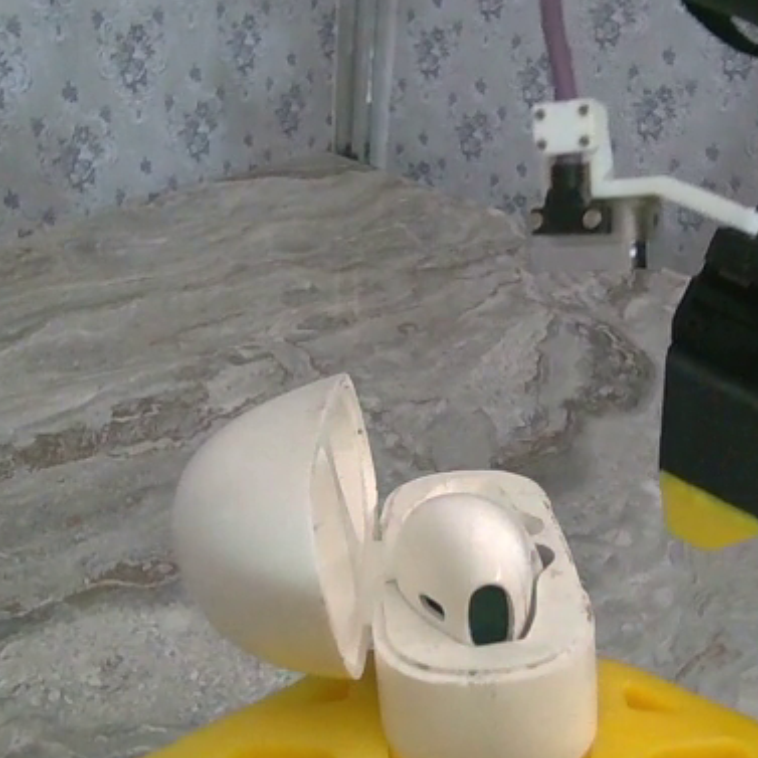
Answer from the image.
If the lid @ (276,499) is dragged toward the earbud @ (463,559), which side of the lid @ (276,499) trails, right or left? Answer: left
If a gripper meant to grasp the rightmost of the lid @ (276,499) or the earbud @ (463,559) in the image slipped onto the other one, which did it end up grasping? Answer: the lid
